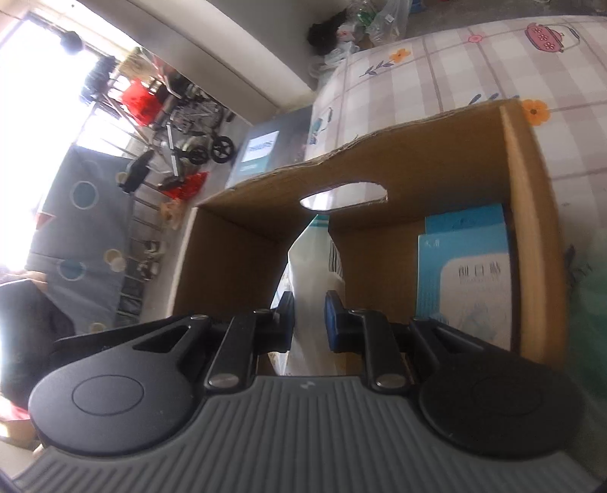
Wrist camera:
Q1. In terms of depth, which comes first from the camera: pixel (327,123) or pixel (512,320)?
a. pixel (327,123) b. pixel (512,320)
A1. b

Q2. Next: pixel (530,175) or pixel (79,197), which is closer to the camera?
a. pixel (79,197) b. pixel (530,175)
A2. b

Q3. Determine whether pixel (398,253) is positioned farther from the camera than pixel (335,319).
a. No b. Yes
A3. b

Q4. Compute the depth of pixel (471,271) in camera coordinates.
a. 0.176 m b. 0.544 m c. 0.310 m d. 0.955 m
A4. a

Q5. How far is pixel (79,197) away from pixel (335,319)?
a. 2.311 m b. 4.842 m c. 21.262 m d. 10.147 m
A5. a

Q6. need distance pixel (327,123) to pixel (530,175)
a. 0.630 m b. 0.344 m
A6. b

